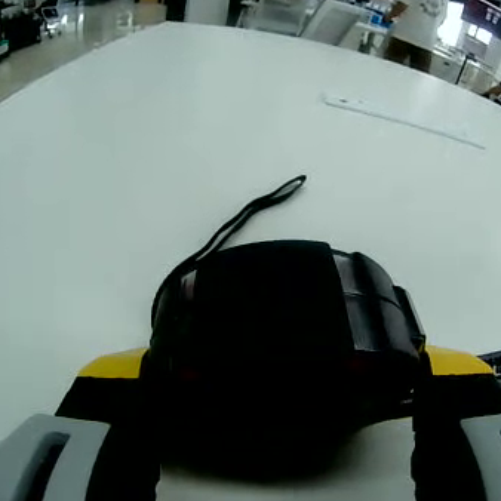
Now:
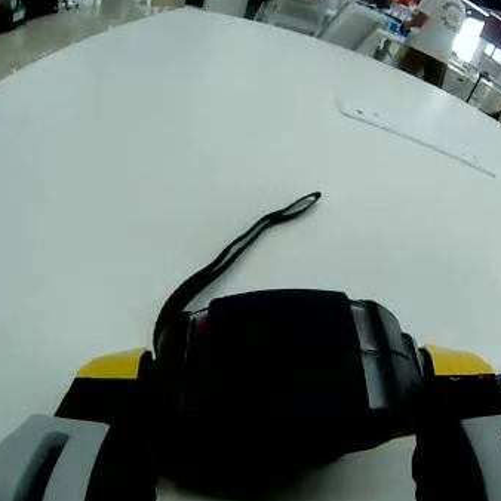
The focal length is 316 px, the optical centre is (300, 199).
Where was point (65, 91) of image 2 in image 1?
[54, 114]
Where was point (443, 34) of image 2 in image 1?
[424, 21]
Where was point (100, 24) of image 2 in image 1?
[83, 48]
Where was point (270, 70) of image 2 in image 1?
[253, 73]
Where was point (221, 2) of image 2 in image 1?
[201, 13]
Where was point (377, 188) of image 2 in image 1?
[369, 174]
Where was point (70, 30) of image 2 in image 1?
[54, 56]
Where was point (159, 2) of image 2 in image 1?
[140, 20]
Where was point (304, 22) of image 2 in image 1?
[285, 24]
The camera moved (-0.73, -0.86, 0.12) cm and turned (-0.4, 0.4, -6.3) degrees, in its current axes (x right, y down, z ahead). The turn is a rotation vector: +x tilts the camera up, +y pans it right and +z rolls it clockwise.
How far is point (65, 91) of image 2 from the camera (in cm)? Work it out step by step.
Same point in image 1: (54, 114)
Lens distortion: too large to triangulate
Depth by eye ≈ 26.5 cm
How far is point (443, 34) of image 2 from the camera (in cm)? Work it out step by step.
Same point in image 1: (424, 21)
Lens distortion: too large to triangulate
Depth by eye ≈ 241.3 cm
